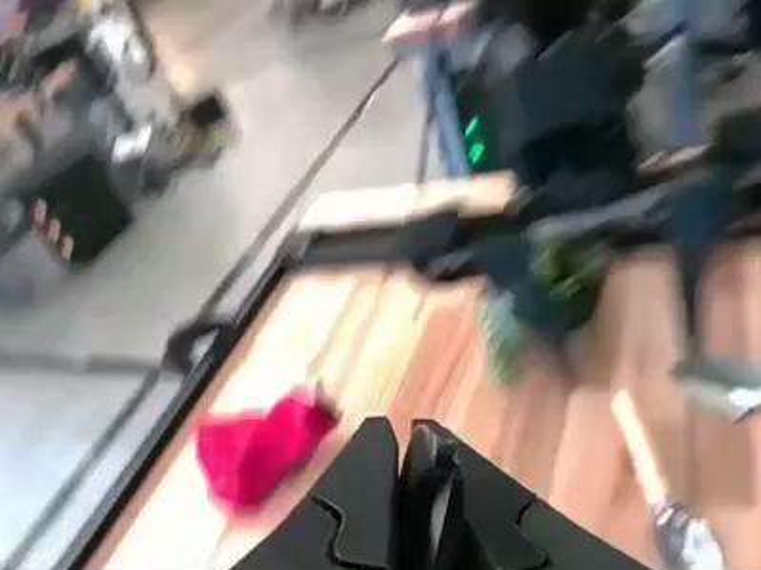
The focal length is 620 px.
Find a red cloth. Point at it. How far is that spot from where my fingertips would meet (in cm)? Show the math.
Where the fingertips would meet: pixel (397, 456), depth: about 11.0 cm
Red cloth: pixel (256, 445), depth: about 57.0 cm
Ahead = object depth - fingertip depth = 57.0 - 11.0 = 46.0 cm
Right of the fingertips: about -8.7 cm
Down from the fingertips: about 7.0 cm
Distance = sqrt(ahead^2 + right^2 + down^2) = sqrt(46.0^2 + (-8.7)^2 + 7.0^2) = 47.3 cm
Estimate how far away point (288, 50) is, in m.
5.69
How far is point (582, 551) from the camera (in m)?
0.06
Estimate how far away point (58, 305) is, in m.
3.69
